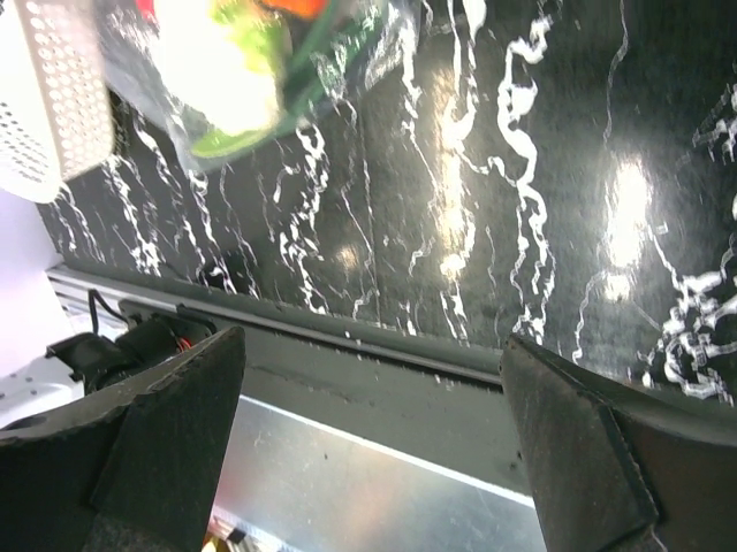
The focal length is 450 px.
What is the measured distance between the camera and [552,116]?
28.1cm

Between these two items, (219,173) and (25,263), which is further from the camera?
(25,263)

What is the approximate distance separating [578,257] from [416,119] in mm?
151

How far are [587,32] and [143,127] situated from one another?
0.428 m

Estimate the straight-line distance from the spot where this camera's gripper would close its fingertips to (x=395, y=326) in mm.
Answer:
278

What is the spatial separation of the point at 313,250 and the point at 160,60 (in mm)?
196

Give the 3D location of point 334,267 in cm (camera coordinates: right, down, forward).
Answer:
(-3.7, -1.3, 42.9)

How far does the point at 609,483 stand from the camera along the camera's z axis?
8.0 cm

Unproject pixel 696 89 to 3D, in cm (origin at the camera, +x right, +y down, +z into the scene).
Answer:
(17.5, -10.4, 24.1)

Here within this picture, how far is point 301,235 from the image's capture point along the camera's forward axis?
433 millimetres

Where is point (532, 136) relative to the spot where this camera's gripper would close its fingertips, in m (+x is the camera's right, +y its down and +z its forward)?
(0.105, -0.113, 0.142)

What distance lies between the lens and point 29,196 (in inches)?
19.50

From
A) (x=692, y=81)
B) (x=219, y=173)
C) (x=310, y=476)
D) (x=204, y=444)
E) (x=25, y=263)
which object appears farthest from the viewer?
(x=25, y=263)

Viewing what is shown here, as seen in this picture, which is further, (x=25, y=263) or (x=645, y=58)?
(x=25, y=263)

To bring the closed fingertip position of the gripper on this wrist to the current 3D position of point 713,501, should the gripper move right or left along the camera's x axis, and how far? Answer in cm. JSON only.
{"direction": "right", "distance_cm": 4.5}

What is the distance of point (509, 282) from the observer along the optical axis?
0.347 meters

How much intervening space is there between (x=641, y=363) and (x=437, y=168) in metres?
0.206

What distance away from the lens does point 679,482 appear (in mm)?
62

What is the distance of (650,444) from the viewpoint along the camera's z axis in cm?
6.9

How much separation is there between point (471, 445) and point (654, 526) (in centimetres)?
39.6

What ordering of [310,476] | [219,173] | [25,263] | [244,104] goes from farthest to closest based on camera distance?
[25,263]
[310,476]
[219,173]
[244,104]

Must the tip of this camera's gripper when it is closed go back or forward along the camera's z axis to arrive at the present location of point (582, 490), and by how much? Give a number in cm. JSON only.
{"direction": "back", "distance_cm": 5.8}

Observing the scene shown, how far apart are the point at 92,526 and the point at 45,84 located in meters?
0.459

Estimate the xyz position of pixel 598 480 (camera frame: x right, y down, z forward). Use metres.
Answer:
(0.043, 0.038, 0.085)

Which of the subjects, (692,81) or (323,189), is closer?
(692,81)

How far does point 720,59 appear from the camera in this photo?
23.1cm

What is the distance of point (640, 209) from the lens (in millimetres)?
280
